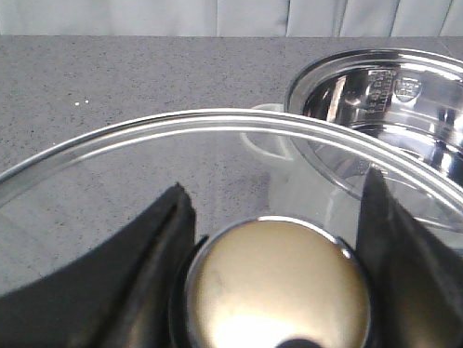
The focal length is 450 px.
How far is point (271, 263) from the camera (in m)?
0.100
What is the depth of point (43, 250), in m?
0.398
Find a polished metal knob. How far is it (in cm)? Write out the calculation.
Position in the image: (278, 289)
Edges: (186, 289), (367, 289)
Apparent size = 367 − 186 = 181 px
Actual size ≈ 3.9 cm
Depth = focal length × actual size / apparent size = 450 × 3.9 / 181 = 9.7 cm
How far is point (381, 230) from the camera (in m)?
0.108
